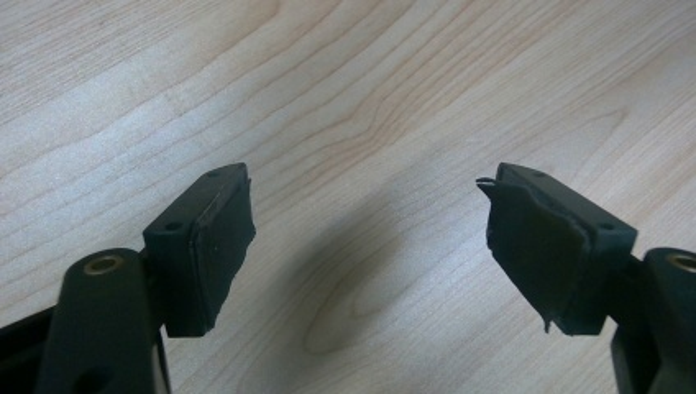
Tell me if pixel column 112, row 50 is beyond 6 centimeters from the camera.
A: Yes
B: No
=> A
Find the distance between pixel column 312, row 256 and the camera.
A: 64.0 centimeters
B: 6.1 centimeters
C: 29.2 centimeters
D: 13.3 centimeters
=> D
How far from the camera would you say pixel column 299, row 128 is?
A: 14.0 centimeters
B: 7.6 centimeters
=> A
